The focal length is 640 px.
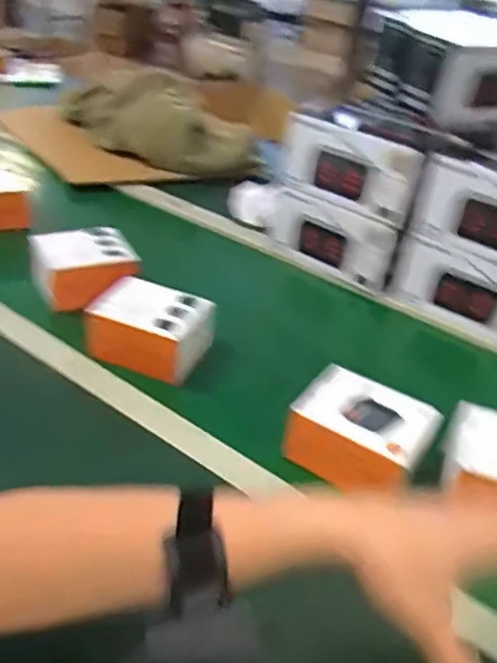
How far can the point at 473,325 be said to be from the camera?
0.862m

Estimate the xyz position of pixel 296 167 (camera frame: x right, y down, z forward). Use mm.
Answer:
(65, -225, 917)

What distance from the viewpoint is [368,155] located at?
86.7 cm

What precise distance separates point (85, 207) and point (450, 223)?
0.589 meters

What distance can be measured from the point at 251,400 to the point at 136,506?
2.304 feet

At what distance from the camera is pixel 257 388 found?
108.5cm

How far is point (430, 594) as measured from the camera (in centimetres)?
38.9

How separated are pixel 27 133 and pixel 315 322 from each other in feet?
2.555

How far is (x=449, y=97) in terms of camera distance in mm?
937

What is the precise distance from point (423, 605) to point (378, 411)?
0.265 m

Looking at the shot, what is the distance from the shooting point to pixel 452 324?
0.871 m

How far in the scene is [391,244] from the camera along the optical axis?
0.885 meters

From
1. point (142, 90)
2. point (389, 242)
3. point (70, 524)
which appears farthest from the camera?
point (142, 90)

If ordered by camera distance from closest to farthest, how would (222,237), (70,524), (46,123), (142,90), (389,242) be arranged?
(70,524) < (389,242) < (222,237) < (142,90) < (46,123)

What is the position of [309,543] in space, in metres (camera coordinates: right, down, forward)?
(0.037, 0.128, 0.385)

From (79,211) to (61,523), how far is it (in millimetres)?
781

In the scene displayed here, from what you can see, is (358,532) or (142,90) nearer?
(358,532)

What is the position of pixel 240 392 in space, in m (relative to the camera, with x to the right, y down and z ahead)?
(-0.013, 0.103, 1.092)

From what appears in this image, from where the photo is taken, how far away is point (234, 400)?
1096 millimetres

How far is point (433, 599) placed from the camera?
389mm

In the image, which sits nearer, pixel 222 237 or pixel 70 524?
pixel 70 524

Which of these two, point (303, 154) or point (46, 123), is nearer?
point (303, 154)

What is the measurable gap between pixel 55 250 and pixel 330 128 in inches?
15.51
